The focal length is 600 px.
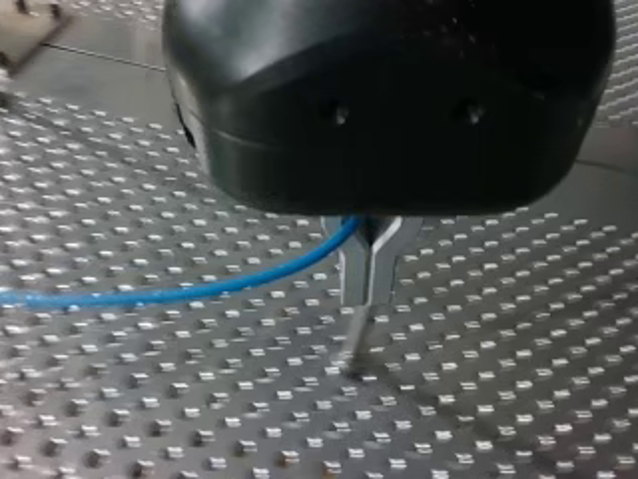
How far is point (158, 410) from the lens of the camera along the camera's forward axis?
0.929 feet

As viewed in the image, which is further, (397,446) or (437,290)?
(437,290)

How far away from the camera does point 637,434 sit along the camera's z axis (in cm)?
30.6

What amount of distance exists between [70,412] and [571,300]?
283 millimetres

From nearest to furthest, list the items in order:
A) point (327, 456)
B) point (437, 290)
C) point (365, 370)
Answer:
point (327, 456)
point (365, 370)
point (437, 290)

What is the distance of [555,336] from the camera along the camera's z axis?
34.7cm

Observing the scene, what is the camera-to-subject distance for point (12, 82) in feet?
1.45

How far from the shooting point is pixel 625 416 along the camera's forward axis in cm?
31.2

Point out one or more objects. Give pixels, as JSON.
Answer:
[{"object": "blue cable", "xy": [190, 292]}]

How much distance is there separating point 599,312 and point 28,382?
0.31 m

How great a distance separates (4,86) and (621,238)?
0.44 m

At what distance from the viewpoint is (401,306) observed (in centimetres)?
34.3

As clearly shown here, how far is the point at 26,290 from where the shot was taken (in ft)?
1.05

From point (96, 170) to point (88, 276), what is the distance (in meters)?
0.09

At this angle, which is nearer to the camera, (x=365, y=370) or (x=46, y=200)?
(x=365, y=370)

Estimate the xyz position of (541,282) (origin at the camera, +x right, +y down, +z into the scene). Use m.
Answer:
(0.135, 0.026, 0.368)

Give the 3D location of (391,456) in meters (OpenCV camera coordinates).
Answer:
(0.034, 0.101, 0.282)

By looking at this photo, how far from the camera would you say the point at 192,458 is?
0.27 meters
